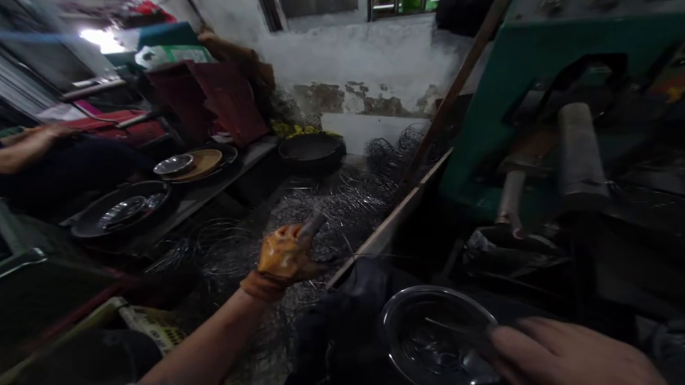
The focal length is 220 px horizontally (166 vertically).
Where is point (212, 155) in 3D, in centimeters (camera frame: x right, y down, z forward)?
(-71.6, -26.8, 122.4)

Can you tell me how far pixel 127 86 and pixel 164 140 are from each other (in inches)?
25.58

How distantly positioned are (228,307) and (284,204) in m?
1.062

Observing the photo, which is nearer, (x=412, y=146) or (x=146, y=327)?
(x=146, y=327)

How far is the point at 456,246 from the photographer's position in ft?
3.083

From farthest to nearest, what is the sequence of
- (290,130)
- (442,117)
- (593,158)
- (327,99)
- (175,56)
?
(290,130) > (327,99) > (175,56) > (442,117) > (593,158)

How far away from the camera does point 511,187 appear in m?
0.539

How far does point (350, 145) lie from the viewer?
1.692 metres

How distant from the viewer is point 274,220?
1.358 meters

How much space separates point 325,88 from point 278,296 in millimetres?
1521

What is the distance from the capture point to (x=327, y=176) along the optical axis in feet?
4.389

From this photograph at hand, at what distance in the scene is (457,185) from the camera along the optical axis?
81.1cm

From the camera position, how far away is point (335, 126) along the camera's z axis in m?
1.653

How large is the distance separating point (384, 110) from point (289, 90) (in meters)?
0.672

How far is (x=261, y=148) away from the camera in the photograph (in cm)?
134.3

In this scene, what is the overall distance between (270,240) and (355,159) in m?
1.376

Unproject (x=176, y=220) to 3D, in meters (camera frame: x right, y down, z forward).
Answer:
(-0.767, 0.174, 1.011)

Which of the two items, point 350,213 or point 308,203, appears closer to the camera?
point 350,213

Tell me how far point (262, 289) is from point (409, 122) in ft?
4.588

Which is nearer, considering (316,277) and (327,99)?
(316,277)

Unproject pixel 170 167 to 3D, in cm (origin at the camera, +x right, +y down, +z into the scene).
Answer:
(-87.2, -16.7, 112.2)

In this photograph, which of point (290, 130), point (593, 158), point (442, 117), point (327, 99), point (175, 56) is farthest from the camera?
point (290, 130)

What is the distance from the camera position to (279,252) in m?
0.348
